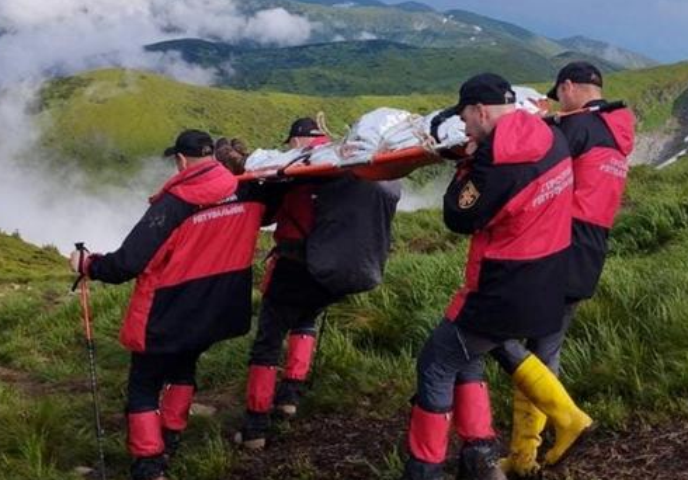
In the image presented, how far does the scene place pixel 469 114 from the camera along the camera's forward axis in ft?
16.1

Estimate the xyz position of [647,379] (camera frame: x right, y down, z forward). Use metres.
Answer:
(2.38, 1.09, 6.32)

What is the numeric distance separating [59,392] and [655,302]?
660 cm

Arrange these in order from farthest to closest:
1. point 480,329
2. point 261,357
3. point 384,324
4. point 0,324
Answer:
point 0,324
point 384,324
point 261,357
point 480,329

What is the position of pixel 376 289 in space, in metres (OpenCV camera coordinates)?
(0.40, 0.60, 9.68)

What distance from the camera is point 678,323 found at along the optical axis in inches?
267

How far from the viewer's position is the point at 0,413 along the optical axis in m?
7.29

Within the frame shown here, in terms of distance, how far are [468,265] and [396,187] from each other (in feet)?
5.79

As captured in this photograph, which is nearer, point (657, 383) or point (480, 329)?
point (480, 329)

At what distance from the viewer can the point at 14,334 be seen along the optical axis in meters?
12.5

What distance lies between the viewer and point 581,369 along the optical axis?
22.2 feet

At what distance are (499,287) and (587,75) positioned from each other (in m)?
1.98

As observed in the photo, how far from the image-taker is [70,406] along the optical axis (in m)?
8.07

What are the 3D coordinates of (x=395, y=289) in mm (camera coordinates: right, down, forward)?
(619, 602, 9756)

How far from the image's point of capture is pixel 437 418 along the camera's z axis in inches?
202

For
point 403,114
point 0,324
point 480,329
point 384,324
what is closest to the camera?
point 480,329

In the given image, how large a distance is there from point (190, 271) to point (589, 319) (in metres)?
3.81

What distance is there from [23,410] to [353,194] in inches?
146

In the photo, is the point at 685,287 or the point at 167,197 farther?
the point at 685,287

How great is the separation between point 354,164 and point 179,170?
143 cm

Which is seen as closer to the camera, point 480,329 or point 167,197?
point 480,329

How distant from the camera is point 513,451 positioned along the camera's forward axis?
5706mm

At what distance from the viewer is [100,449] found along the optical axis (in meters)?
6.22
